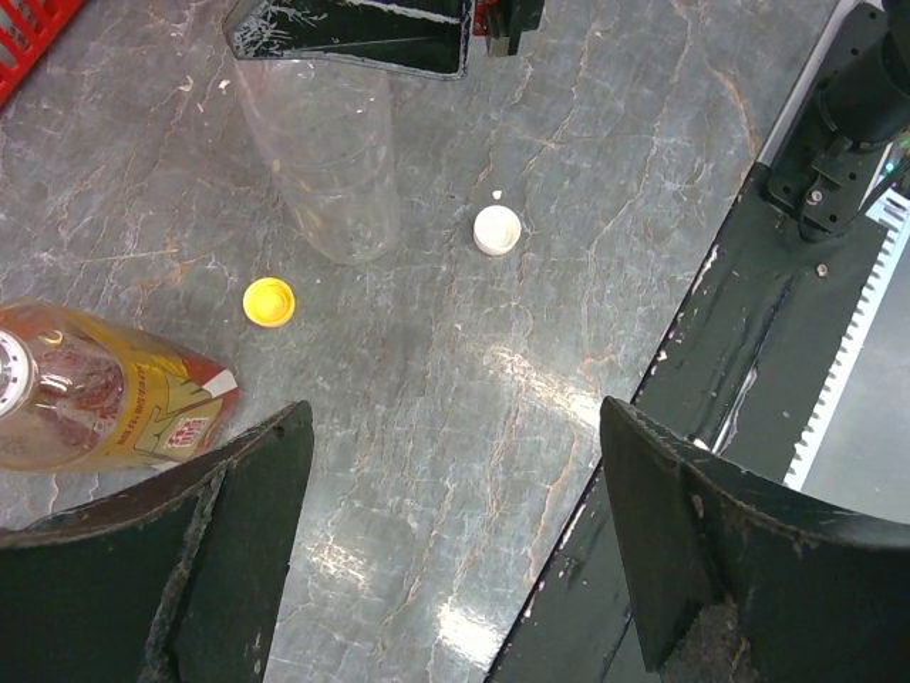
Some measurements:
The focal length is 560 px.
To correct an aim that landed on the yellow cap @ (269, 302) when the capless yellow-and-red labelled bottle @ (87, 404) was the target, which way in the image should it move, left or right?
left

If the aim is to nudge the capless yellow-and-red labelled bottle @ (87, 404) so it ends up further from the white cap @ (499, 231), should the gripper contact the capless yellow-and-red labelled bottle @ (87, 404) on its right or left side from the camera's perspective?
right

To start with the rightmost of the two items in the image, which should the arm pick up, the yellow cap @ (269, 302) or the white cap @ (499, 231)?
the white cap

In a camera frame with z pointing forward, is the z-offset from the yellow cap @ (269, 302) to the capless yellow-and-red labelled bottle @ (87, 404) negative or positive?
negative

